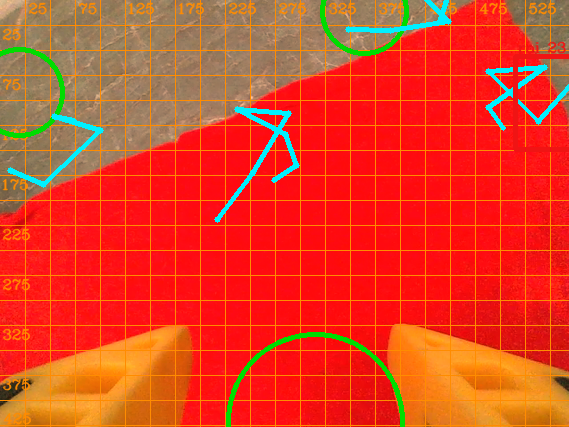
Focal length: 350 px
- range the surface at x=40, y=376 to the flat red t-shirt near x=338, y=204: 15 cm
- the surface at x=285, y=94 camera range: 21 cm
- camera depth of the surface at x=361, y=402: 16 cm
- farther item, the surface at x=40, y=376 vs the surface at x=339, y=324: The surface at x=339, y=324
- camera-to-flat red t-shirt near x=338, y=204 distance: 19 cm
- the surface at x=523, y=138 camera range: 16 cm
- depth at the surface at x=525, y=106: 17 cm
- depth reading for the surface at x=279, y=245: 20 cm
